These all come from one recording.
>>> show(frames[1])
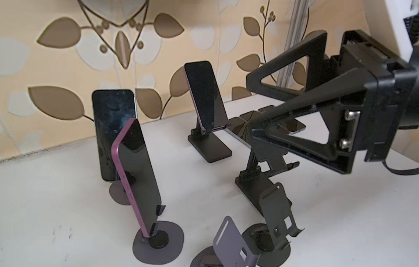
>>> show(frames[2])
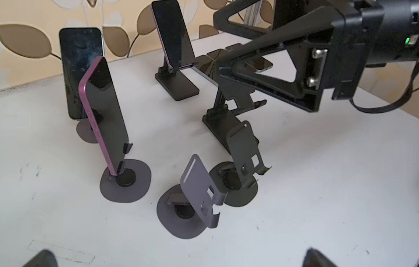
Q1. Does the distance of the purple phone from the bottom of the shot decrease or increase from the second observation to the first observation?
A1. decrease

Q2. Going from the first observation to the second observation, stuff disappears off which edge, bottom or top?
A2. top

